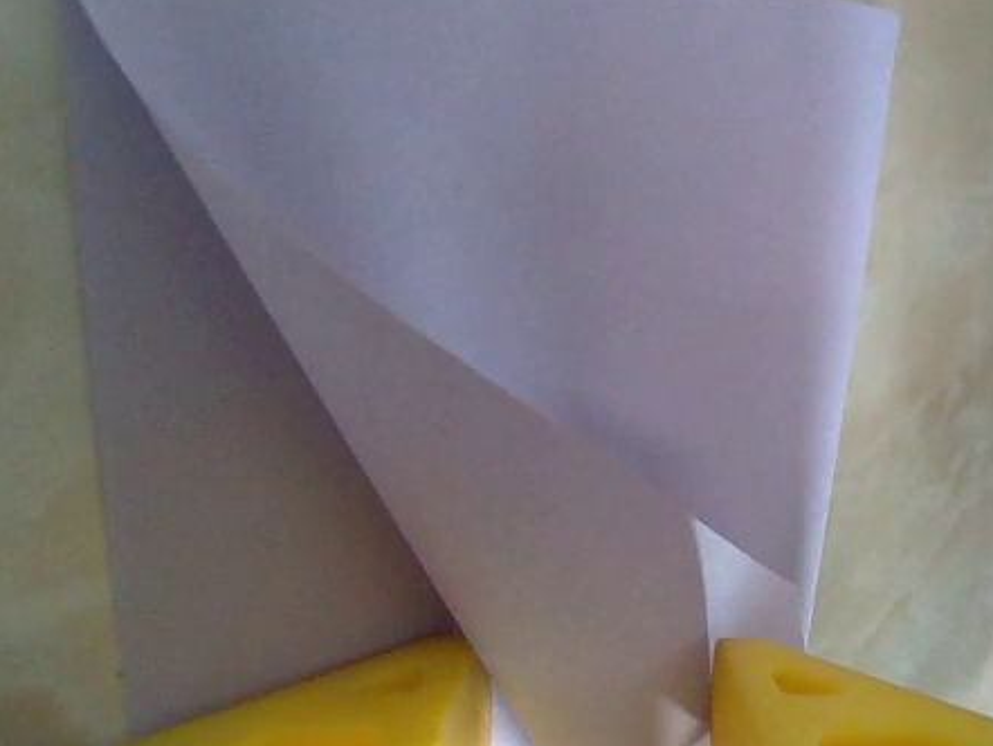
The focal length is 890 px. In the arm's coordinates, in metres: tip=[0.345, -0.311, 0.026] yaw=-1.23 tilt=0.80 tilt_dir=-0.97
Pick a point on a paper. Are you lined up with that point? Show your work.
Paper: at (533, 192)
Going straight down, the gripper lands at: (599, 680)
Error right in the image ≈ -0.002 m
Error up in the image ≈ 0.051 m
Image right, in the arm's axes = (cos(yaw), sin(yaw)) = (cos(-1.23), sin(-1.23)) = (0.334, -0.942)
Image up, in the arm's axes = (-sin(yaw), cos(yaw)) = (0.942, 0.334)
Move = error right × image right + error up × image up = -0.002 × (0.334, -0.942) + 0.051 × (0.942, 0.334) = (0.047, 0.019) m
Target = tip + move = (0.345, -0.311) + (0.047, 0.019) = (0.392, -0.292) m
Distance to move = √(0.047² + 0.019²) = 0.051 m
Lined up (within 0.02 m)? 0.051 ≥ 0.02, so no
